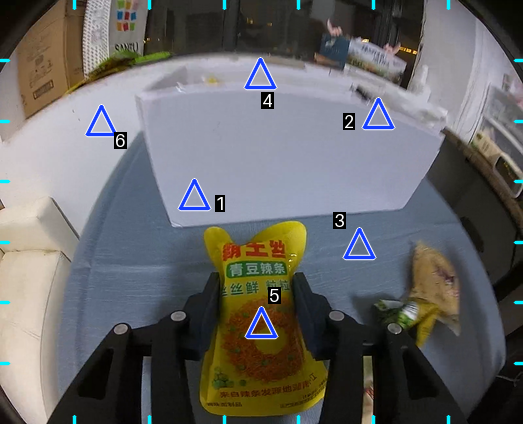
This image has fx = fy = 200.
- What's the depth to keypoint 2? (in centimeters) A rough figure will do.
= 11
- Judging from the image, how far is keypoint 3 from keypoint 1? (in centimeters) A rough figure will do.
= 16
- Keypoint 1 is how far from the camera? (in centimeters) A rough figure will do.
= 15
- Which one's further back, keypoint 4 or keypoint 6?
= keypoint 6
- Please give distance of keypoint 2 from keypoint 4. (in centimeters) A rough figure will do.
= 21
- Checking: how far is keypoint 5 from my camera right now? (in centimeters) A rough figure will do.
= 9
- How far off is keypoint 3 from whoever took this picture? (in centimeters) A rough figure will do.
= 18
